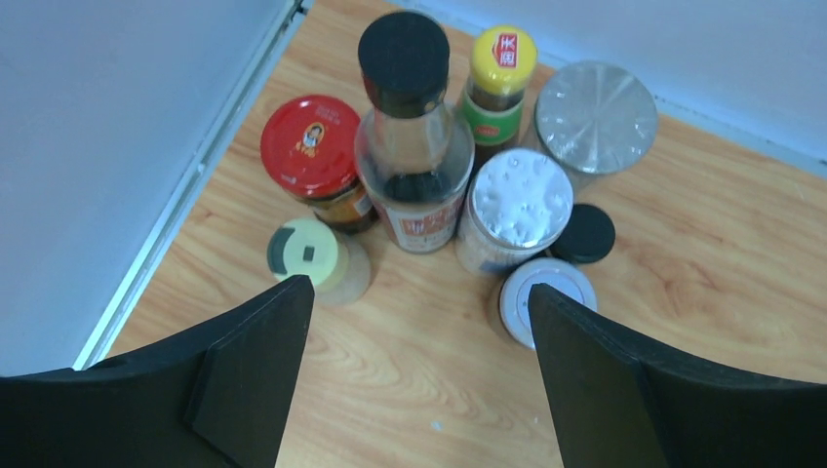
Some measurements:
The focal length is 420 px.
(1) What side-to-side motion aligns the claw with the white-lidded jar located at (314, 253)?
(A) 7.0 centimetres left
(B) 7.0 centimetres right
Solution: (A) 7.0 centimetres left
(2) how far forward must the claw go to be level with the white-lidded jar located at (314, 253)
(A) 8.4 centimetres
(B) 4.0 centimetres
Solution: (A) 8.4 centimetres
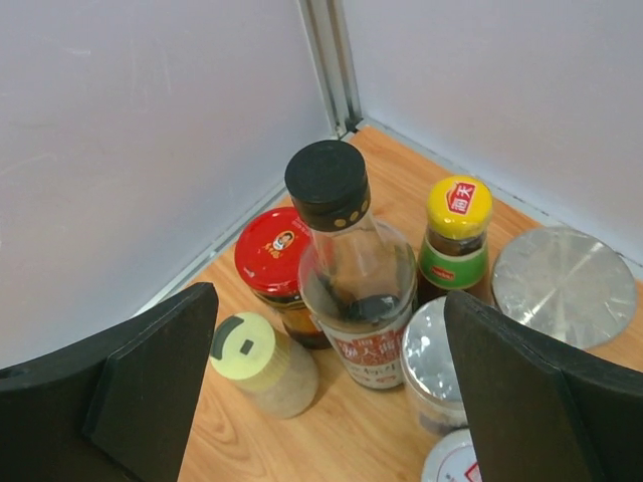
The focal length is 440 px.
(3) What side-to-side motion aligns the claw with the white-lidded jar located at (434, 396)?
(A) 5.1 centimetres right
(B) 5.1 centimetres left
Solution: (A) 5.1 centimetres right
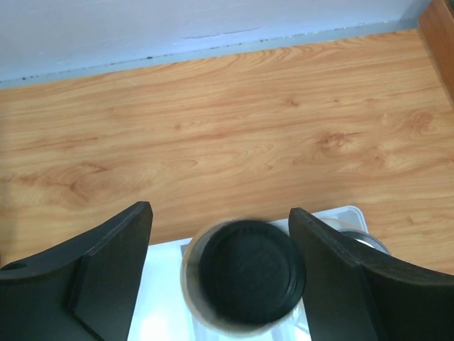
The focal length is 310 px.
(4) What side-to-side motion aligns the claw with the black cap located at (251, 266) in centimetres?
Solution: 1.0 centimetres right
